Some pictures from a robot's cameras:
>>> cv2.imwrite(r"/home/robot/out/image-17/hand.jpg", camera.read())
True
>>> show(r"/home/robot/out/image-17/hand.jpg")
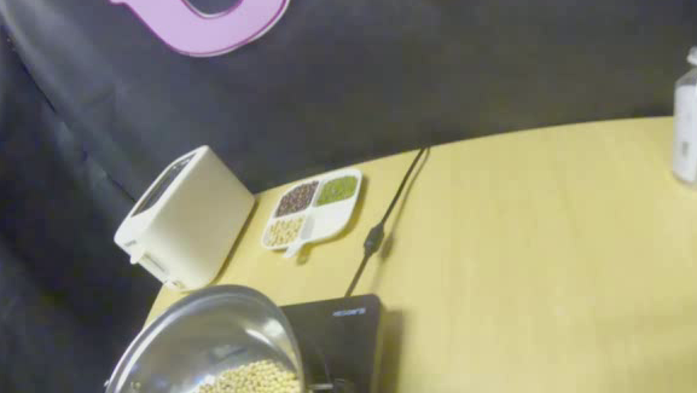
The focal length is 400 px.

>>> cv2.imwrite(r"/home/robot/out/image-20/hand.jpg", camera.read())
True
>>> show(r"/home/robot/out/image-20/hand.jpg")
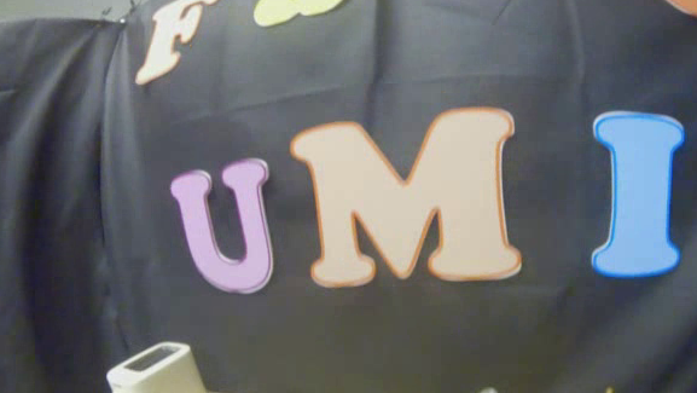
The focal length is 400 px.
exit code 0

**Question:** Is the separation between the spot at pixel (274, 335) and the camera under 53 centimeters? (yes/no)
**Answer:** No.

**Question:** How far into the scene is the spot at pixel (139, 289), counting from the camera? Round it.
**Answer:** That's 91 centimeters.

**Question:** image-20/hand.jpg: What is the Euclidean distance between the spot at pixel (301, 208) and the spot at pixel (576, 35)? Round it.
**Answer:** 61 centimeters or so.

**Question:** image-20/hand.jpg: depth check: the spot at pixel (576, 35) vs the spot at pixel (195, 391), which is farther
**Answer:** The spot at pixel (195, 391) is the farther one.

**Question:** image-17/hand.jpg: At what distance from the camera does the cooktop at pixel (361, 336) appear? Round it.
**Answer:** I'd estimate 31 centimeters.

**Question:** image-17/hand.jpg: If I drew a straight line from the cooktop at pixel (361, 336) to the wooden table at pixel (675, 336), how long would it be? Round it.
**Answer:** 28 centimeters

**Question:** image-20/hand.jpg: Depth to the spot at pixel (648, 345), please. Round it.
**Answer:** I'd say 48 centimeters.

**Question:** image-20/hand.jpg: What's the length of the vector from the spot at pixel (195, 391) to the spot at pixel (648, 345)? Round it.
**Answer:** Approximately 102 centimeters.

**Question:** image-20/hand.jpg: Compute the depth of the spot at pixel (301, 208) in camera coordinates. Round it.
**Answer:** 72 centimeters or so.

